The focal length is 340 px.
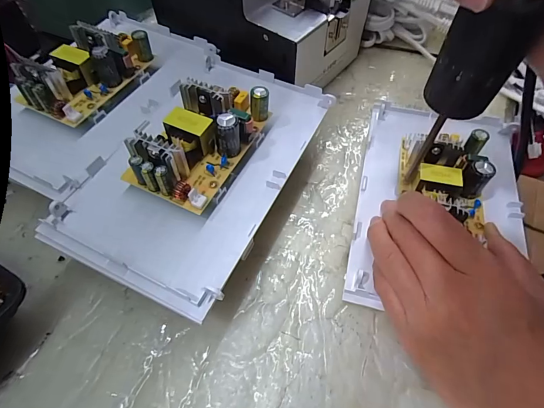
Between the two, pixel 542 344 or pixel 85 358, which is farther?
pixel 85 358

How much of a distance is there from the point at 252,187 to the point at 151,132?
0.094 meters

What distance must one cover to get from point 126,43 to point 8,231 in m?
0.176

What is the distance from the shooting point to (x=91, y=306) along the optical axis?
22.4cm

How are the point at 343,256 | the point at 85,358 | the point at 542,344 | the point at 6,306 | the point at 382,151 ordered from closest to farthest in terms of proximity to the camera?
the point at 542,344
the point at 6,306
the point at 85,358
the point at 343,256
the point at 382,151

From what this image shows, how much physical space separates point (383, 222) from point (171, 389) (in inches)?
6.75

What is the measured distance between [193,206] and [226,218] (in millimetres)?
23

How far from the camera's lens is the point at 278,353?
0.683 ft

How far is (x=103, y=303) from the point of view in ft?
0.737

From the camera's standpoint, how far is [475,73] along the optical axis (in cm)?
15.5

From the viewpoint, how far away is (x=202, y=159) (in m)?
0.226

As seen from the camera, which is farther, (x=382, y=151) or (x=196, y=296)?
(x=382, y=151)

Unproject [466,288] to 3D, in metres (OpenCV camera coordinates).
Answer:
(0.100, 0.044, 0.176)

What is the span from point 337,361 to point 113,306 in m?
0.148

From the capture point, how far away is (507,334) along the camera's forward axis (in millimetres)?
166

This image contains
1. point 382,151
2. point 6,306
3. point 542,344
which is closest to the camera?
point 542,344

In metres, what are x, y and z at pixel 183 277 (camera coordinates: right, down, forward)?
(-0.050, 0.042, 0.192)

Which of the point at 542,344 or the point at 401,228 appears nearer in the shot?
the point at 542,344

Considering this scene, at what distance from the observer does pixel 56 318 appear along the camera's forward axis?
0.720ft

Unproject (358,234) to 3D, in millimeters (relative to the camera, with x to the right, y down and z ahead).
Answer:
(64, 23, 253)

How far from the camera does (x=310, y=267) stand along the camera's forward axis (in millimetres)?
240

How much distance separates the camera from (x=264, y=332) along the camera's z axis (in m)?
0.215

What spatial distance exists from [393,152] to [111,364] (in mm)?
266
